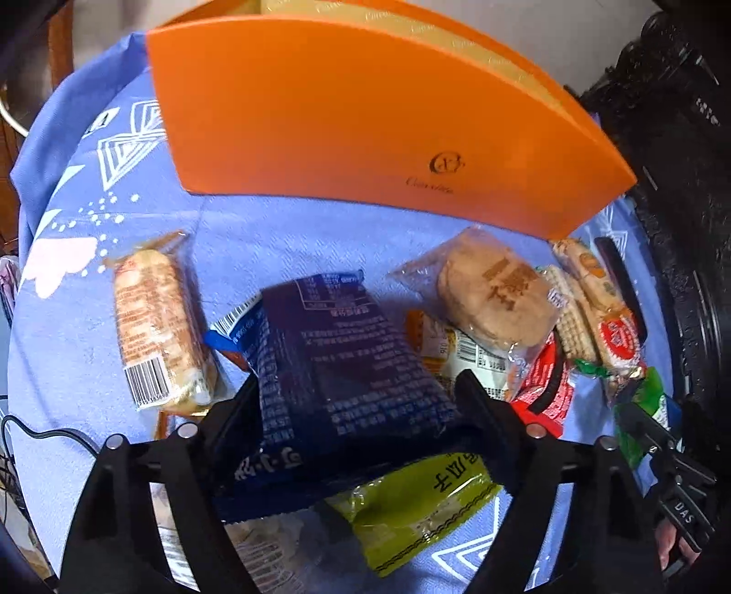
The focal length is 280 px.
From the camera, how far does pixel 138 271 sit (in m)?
0.106

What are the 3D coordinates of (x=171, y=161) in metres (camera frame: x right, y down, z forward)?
(-0.145, -0.107, 0.158)

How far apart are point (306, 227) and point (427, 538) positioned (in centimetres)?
18.4

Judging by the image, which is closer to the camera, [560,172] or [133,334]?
[133,334]

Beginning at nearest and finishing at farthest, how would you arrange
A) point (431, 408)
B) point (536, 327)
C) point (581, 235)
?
point (431, 408) → point (536, 327) → point (581, 235)

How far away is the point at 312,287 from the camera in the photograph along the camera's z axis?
0.385 ft

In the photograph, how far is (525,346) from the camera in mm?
129

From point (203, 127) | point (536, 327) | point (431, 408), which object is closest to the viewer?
point (431, 408)

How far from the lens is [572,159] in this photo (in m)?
0.127

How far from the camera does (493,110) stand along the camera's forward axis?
4.14 inches

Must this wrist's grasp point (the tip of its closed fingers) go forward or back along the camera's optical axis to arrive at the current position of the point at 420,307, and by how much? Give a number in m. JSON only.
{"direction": "forward", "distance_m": 0.033}

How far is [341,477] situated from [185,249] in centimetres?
14.6

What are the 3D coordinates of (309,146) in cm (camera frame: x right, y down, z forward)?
(-2.7, -8.1, 13.1)

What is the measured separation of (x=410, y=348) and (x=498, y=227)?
0.538 ft

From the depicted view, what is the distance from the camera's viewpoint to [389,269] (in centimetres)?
17.0

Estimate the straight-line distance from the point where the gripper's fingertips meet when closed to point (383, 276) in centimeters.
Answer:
6.3

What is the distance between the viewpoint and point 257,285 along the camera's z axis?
0.146 m

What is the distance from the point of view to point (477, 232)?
0.171 metres

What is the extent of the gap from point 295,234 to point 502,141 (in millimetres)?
133

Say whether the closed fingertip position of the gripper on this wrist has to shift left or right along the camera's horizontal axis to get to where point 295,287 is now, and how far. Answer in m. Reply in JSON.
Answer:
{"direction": "left", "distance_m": 0.027}

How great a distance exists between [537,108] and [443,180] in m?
0.077

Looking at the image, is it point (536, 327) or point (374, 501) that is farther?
point (536, 327)

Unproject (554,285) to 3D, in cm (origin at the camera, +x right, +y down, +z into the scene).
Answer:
(14.9, -1.2, 18.0)

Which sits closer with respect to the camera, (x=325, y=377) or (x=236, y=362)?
(x=325, y=377)

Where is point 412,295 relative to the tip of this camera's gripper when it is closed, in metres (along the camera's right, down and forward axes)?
(0.031, -0.038, 0.036)

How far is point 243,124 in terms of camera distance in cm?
11.0
